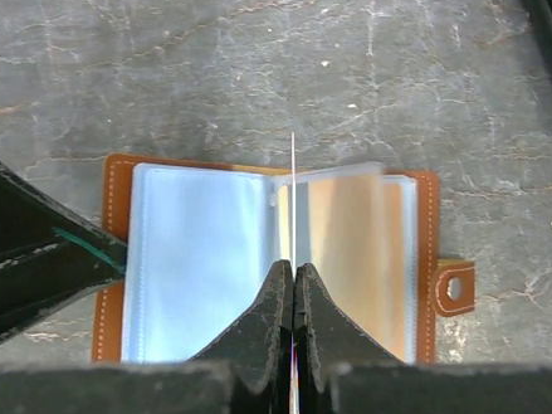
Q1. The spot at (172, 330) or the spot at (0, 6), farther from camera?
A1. the spot at (0, 6)

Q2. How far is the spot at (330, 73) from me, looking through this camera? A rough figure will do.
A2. 247mm

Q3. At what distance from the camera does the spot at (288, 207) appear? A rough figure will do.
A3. 233mm

